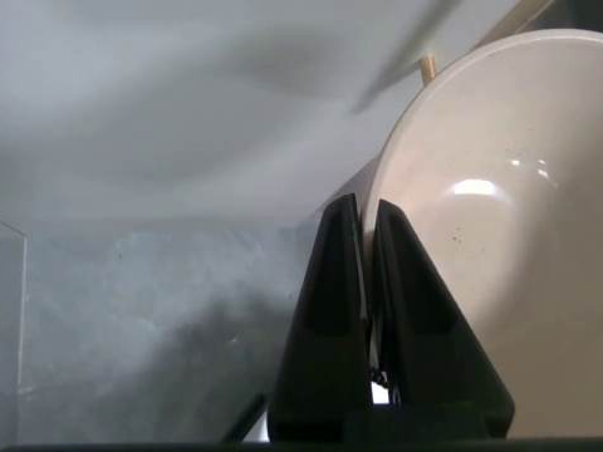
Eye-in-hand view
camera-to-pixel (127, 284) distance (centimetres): 72.2
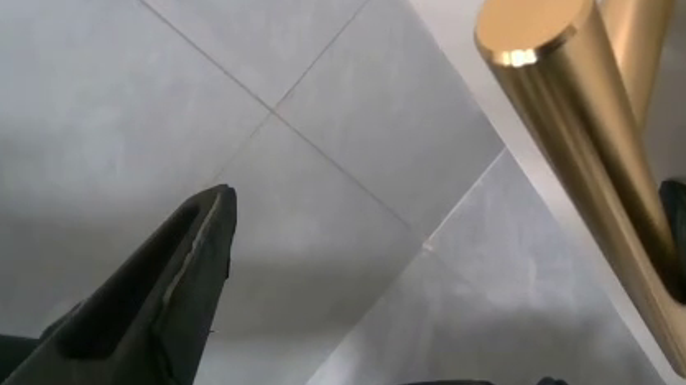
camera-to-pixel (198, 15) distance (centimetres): 57.0
